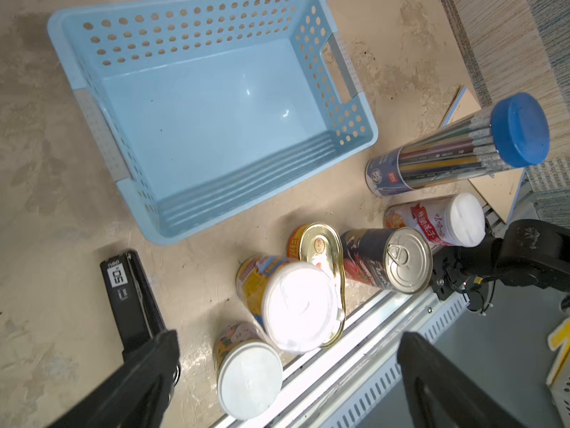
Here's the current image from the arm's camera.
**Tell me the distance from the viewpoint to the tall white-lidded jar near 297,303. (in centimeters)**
19.4 centimeters

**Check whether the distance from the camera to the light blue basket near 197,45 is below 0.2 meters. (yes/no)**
no

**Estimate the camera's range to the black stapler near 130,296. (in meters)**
0.240 meters

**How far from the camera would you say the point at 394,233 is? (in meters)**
0.280 meters

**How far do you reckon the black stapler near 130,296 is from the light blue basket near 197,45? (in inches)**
11.1 inches

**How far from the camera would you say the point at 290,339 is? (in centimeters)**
18.8 centimeters

